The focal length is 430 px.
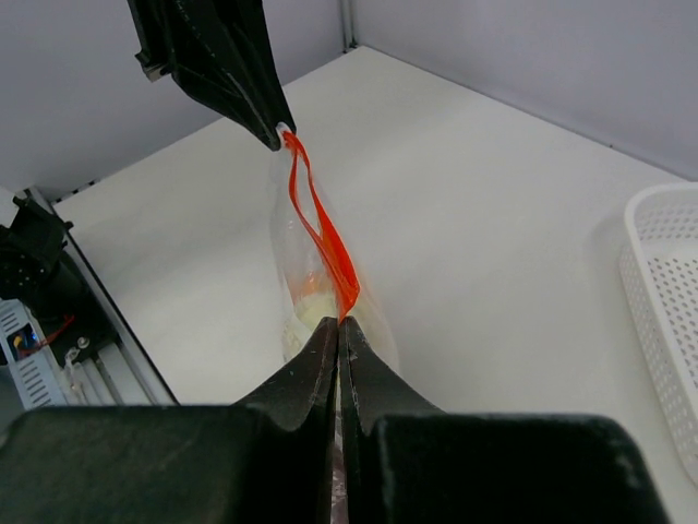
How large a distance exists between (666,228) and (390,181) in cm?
36.1

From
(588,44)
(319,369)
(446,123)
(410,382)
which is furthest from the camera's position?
(446,123)

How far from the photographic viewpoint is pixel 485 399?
17.03 inches

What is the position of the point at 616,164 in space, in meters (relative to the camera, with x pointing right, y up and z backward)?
(0.403, 0.152, -0.636)

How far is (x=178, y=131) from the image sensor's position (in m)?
0.85

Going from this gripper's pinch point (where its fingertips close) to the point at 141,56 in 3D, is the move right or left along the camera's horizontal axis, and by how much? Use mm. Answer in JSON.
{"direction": "left", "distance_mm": 130}

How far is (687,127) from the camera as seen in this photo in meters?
0.58

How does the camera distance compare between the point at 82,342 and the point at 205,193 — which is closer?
the point at 82,342

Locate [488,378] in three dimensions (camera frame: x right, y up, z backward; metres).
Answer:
(0.146, -0.118, -0.446)

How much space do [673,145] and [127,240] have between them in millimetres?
809

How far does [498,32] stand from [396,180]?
0.32 meters

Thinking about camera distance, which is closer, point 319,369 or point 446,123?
point 319,369

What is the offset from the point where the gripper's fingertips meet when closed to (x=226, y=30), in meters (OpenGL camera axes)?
(-0.067, 0.155, -0.094)

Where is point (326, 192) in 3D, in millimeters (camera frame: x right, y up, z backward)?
(-34, 111, -653)

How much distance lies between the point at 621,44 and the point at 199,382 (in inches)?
27.83

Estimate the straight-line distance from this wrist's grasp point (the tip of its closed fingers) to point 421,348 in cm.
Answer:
34.5

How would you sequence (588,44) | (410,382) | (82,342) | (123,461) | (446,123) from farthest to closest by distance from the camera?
(446,123)
(588,44)
(82,342)
(410,382)
(123,461)

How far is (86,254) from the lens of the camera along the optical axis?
61.8 centimetres

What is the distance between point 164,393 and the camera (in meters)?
0.47

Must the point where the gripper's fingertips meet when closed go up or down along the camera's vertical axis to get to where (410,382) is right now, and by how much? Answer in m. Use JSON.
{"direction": "down", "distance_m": 0.104}

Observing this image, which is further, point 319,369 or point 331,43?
point 331,43

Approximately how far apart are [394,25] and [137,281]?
704 mm

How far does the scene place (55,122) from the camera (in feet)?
2.31

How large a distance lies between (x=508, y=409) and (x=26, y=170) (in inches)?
32.35

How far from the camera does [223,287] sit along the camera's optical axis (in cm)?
55.6

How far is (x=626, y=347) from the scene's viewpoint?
17.81 inches

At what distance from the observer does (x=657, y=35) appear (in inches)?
21.62
